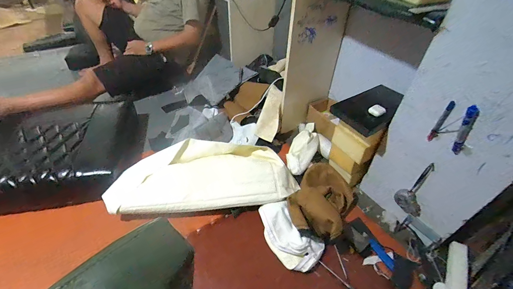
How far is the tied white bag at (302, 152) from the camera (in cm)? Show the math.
Edges: (314, 123), (291, 173)
Actual span across the line of sight ≈ 25.3 cm
Apparent span = √((314 - 291)² + (173 - 123)²) = 55 px
Focal length ≈ 250 px
Distance from the camera = focal length · actual span / apparent span = 250 · 25.3 / 55 = 115.0 cm
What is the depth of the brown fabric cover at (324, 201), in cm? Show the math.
Edges: (338, 173), (299, 231)
Actual span across the line of sight ≈ 26.0 cm
Apparent span = √((338 - 299)² + (231 - 173)²) = 70 px
Distance from the camera = focal length · actual span / apparent span = 250 · 26.0 / 70 = 92.9 cm
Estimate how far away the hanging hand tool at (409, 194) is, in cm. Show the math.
Edges: (431, 162), (415, 216)
Actual span across the line of sight ≈ 18.4 cm
Apparent span = √((431 - 415)² + (216 - 162)²) = 56 px
Distance from the camera = focal length · actual span / apparent span = 250 · 18.4 / 56 = 82.1 cm
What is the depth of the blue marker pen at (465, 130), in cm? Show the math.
Edges: (475, 105), (454, 154)
Actual span across the line of sight ≈ 13.7 cm
Apparent span = √((475 - 454)² + (154 - 105)²) = 53 px
Distance from the camera = focal length · actual span / apparent span = 250 · 13.7 / 53 = 64.6 cm
